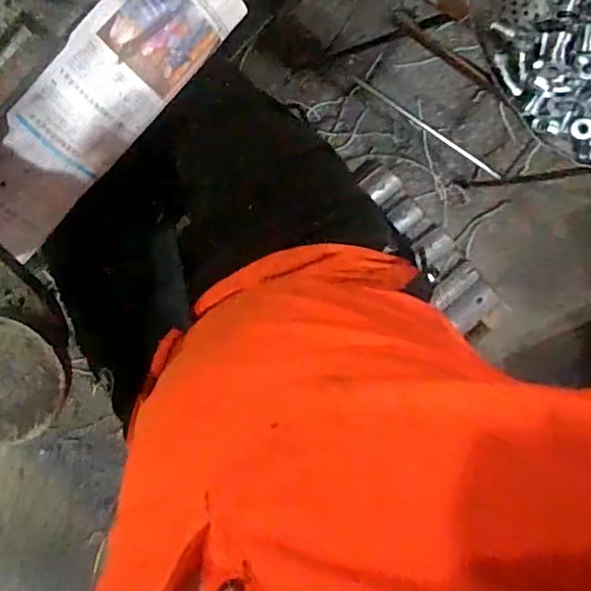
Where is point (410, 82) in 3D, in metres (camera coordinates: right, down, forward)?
(0.251, -0.477, 1.200)

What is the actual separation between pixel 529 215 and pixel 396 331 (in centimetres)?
106.4

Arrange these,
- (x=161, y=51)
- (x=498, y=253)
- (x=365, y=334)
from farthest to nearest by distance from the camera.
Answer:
(x=498, y=253) → (x=161, y=51) → (x=365, y=334)

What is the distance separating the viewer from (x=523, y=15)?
0.573m

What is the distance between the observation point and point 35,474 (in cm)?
139.0

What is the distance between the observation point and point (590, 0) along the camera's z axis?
1.895 feet

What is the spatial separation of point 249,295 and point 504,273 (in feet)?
3.411

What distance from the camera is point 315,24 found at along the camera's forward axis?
1194 millimetres

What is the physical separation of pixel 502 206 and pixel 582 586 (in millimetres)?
1220

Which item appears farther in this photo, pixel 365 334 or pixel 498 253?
pixel 498 253

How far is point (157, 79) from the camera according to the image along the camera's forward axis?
47.8 centimetres

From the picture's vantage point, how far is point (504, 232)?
1.347 meters

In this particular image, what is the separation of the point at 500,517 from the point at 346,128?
3.661ft

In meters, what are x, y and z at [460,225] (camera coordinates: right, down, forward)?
(0.368, -0.175, 1.328)

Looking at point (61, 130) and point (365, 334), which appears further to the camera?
point (61, 130)

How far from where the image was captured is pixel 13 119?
448 mm

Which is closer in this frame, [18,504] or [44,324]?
[44,324]

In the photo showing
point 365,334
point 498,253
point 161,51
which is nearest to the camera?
point 365,334

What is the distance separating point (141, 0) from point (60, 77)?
0.336 ft

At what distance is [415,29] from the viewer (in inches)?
23.65

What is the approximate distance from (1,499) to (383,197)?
1.287 metres

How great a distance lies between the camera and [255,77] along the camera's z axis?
1.148 meters

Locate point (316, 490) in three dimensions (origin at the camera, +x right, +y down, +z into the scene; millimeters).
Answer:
(6, 81, 267)
